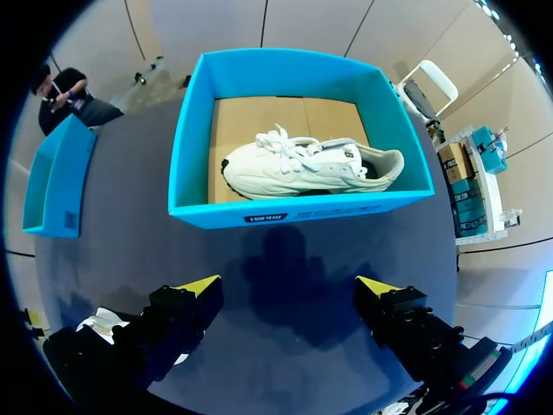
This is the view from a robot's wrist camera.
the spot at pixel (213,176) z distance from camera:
322 mm.
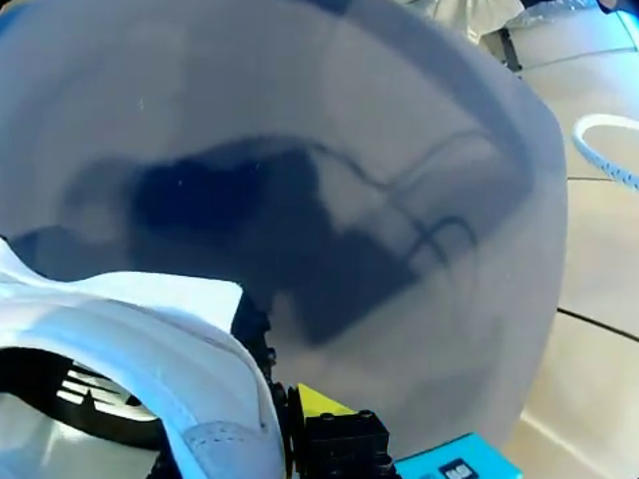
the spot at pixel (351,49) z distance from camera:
256 mm.
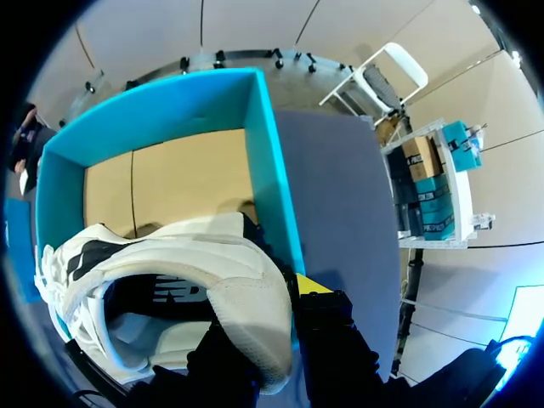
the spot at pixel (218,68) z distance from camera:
1067 mm.
